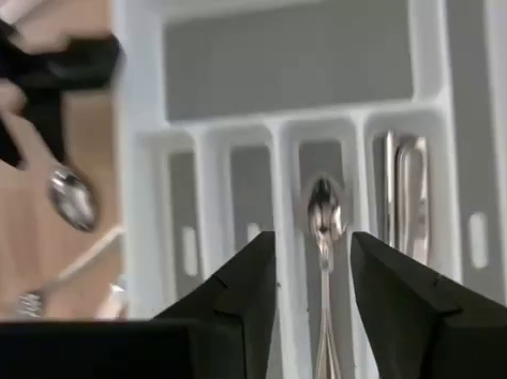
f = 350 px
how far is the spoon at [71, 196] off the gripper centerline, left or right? left by 8.2 inches
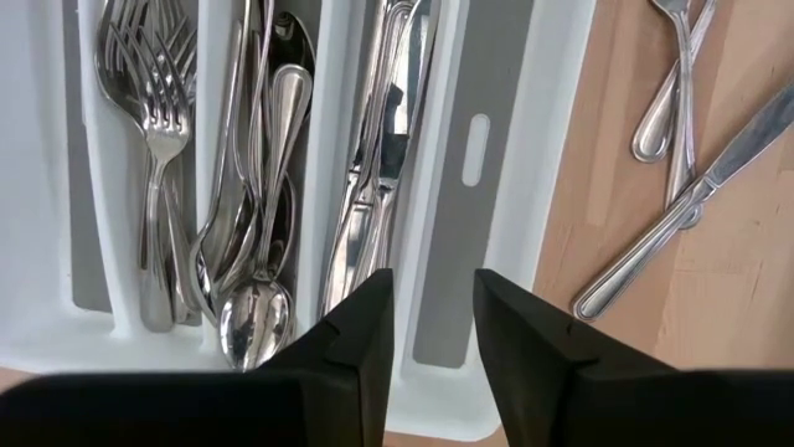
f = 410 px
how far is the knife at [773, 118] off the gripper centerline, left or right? right by 8.2 inches
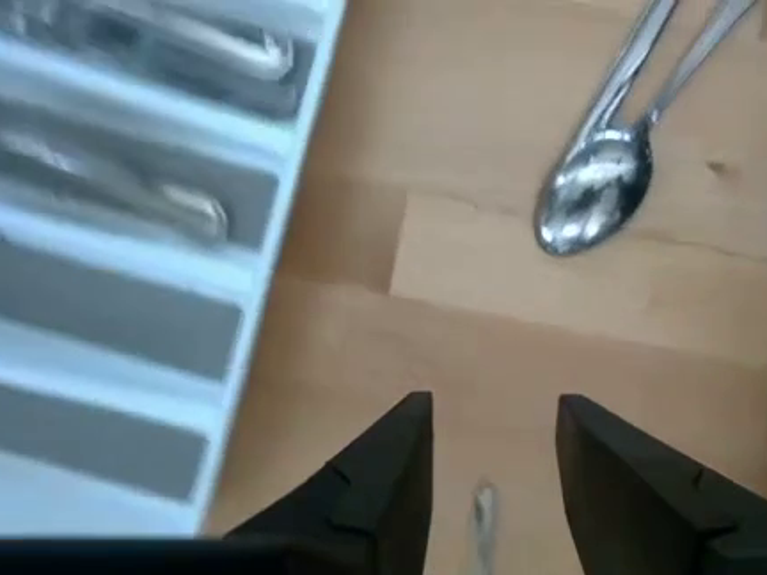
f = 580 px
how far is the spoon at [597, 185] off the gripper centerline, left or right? right by 2.1 inches
